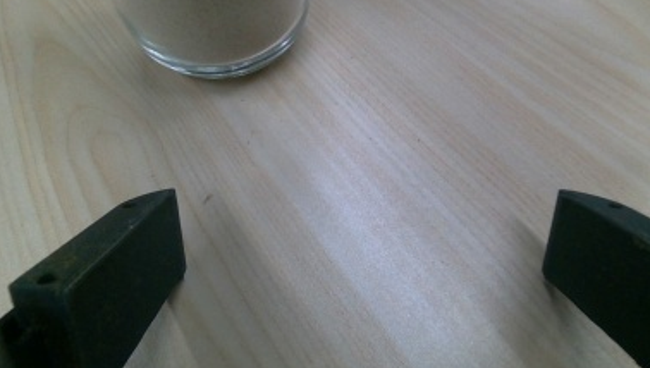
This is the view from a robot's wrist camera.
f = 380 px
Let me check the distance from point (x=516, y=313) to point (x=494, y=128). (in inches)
It's about 1.7 inches.
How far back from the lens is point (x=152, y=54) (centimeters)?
9.3 centimeters or so.
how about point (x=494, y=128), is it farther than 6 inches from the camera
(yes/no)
No.
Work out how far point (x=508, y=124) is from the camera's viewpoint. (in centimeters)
Roughly 9.0 centimeters.
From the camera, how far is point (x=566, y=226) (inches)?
2.4 inches from the camera.
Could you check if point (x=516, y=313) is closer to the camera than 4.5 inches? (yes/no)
Yes.
